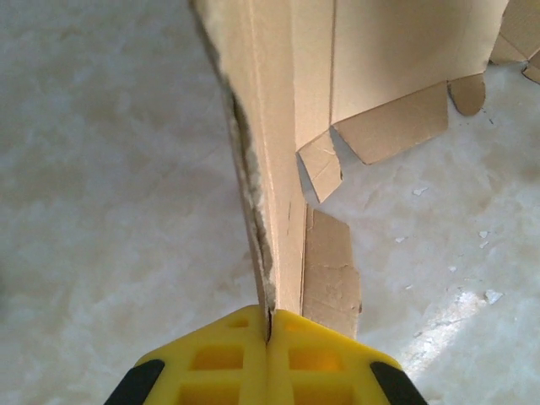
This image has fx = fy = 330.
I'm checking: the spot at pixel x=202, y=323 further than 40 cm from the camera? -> nope
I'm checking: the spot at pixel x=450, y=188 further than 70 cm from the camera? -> nope
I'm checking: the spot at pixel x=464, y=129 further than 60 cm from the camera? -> nope
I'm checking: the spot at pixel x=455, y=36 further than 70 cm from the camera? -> nope
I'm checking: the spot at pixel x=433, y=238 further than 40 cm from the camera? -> nope
